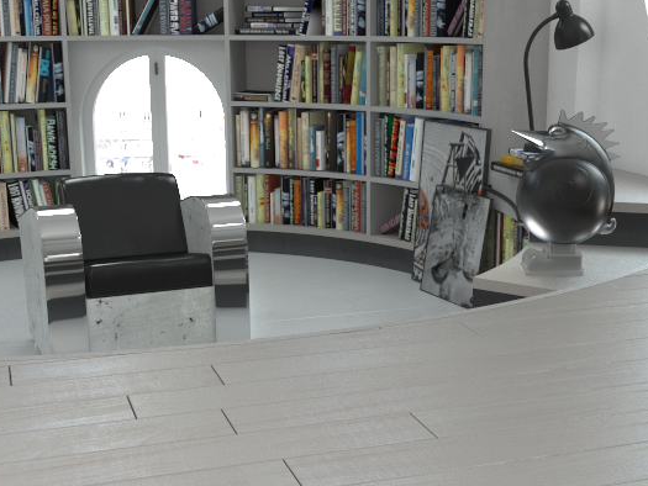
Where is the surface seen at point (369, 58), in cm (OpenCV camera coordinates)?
(25, -101, 602)

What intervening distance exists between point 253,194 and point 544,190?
10.4ft

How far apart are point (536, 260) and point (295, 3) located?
332cm

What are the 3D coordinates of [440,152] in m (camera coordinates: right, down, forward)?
(0.60, -0.47, 5.63)

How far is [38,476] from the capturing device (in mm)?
1712

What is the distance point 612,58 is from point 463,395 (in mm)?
3382

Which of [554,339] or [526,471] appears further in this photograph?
[554,339]

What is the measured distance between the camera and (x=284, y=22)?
6.31m

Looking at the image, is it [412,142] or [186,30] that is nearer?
[412,142]

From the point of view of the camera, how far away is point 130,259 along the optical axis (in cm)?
444

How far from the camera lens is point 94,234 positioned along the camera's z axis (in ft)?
15.4

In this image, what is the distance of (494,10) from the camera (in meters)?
5.22

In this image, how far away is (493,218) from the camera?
5.38m

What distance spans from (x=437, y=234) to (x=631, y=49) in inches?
52.3

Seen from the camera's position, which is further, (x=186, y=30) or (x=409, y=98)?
(x=186, y=30)

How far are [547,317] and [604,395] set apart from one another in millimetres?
546

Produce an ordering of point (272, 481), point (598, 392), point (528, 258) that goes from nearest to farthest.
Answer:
point (272, 481) < point (598, 392) < point (528, 258)

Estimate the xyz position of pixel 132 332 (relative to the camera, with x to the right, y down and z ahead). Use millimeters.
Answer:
(-763, 358, 4389)

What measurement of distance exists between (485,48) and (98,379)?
139 inches

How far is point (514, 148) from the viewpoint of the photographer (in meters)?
4.98

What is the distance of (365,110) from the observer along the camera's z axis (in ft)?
20.0

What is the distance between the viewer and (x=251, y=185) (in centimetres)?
658

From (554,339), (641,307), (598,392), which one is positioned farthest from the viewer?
(641,307)
